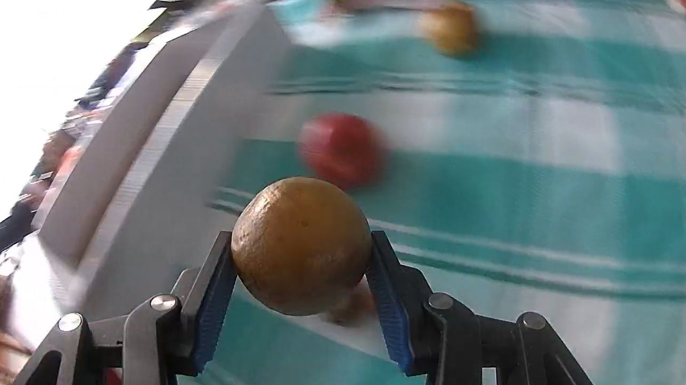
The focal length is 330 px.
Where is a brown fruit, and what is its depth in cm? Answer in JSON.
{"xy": [301, 240], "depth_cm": 9.3}
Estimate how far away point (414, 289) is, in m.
0.080
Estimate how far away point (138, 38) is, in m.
1.402
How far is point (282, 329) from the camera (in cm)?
24.5
